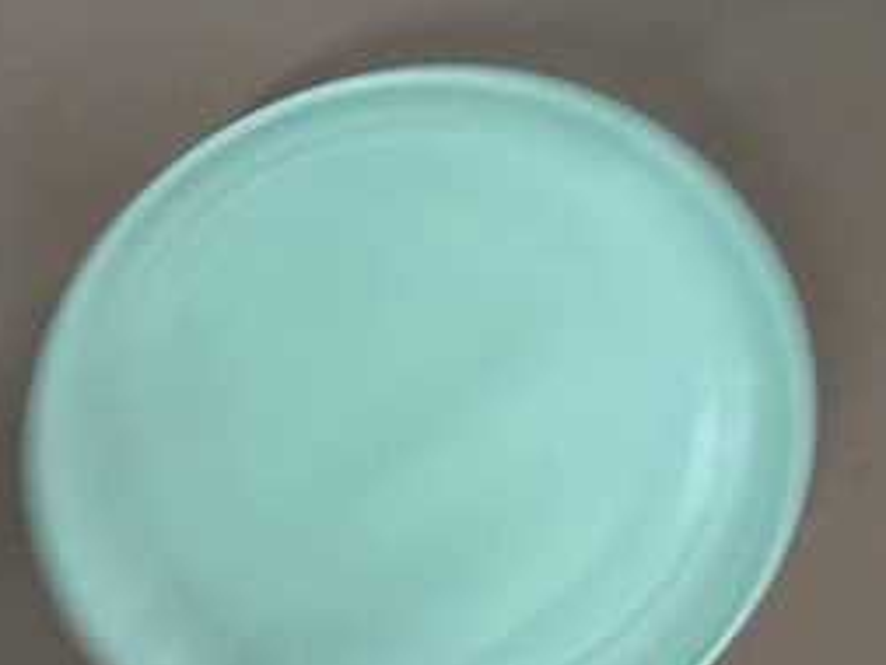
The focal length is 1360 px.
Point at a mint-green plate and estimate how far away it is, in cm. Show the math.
Position in the image: (425, 435)
Edges: (75, 631), (769, 235)
Size in the image = sqrt((769 - 75)^2 + (631 - 235)^2) = 799 px
Actual size ≈ 20.5 cm
Depth = focal length * actual size / size in the image = 1360 * 20.5 / 799 = 34.9 cm
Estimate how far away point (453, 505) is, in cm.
37.3
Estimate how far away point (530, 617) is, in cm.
38.6
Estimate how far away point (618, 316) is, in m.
0.357
